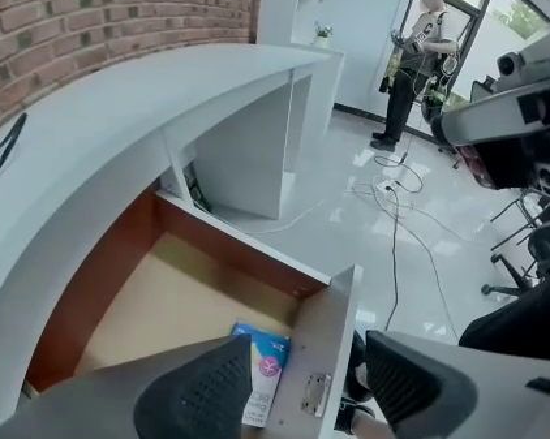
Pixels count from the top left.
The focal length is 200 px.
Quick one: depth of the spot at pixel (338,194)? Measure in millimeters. 1191
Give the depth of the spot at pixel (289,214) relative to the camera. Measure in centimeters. 107.2
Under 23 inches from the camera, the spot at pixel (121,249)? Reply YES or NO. YES
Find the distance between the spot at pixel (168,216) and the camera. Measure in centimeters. 29.2
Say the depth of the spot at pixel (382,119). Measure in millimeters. 2171
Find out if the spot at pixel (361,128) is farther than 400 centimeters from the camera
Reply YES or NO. NO
